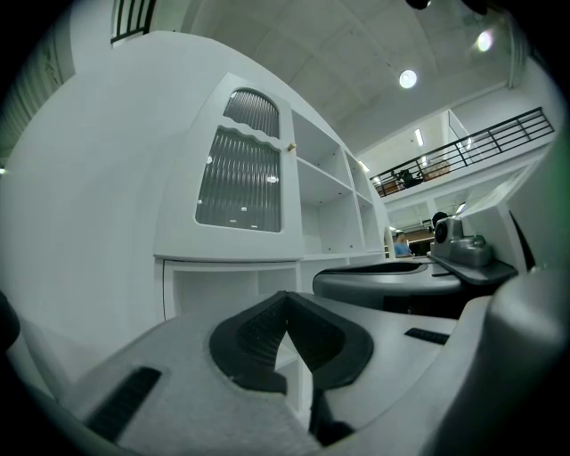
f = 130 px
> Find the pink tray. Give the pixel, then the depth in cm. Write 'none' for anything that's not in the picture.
none
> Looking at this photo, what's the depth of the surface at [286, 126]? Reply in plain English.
Looks like 40.8 cm.
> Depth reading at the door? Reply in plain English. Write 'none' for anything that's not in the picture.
It's about 27.7 cm away.
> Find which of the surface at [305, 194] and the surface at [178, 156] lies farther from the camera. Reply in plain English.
That would be the surface at [305, 194].
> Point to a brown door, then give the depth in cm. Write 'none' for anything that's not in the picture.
none
